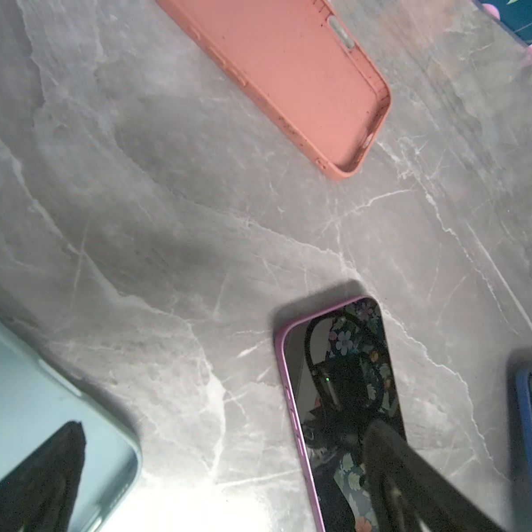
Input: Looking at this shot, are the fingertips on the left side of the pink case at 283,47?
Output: Yes
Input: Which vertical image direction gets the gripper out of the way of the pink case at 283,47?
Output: Down
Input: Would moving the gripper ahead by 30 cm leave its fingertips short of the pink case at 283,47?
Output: No
